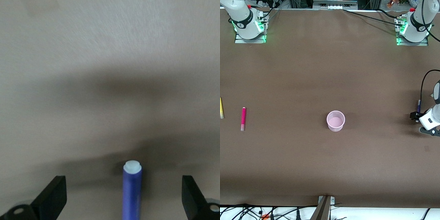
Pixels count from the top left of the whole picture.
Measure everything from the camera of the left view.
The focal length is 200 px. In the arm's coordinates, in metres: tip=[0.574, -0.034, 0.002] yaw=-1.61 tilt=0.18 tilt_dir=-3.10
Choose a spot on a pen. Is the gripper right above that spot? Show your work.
Pen: pixel (131, 195)
Spot straight below the gripper: (124, 180)
Offset right in the image ≈ 0.007 m
Offset up in the image ≈ -0.013 m
Image right, in the arm's axes = (cos(yaw), sin(yaw)) = (cos(-1.61), sin(-1.61)) = (-0.039, -0.999)
Image up, in the arm's axes = (-sin(yaw), cos(yaw)) = (0.999, -0.039)
Move = offset right × image right + offset up × image up = 0.007 × (-0.039, -0.999) + (-0.013) × (0.999, -0.039) = (-0.013, -0.006) m
Goal = tip + move = (0.574, -0.034) + (-0.013, -0.006) = (0.561, -0.040) m
Distance to move = √((-0.013)² + (-0.006)²) = 0.014 m
Lined up (within 0.02 m)? 0.014 < 0.02, so yes
